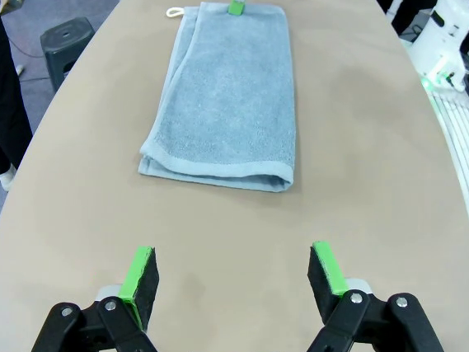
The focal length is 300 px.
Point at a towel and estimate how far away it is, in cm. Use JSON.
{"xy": [222, 131], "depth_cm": 35.1}
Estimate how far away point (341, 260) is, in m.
0.282
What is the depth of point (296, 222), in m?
0.301
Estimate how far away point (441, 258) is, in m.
0.290
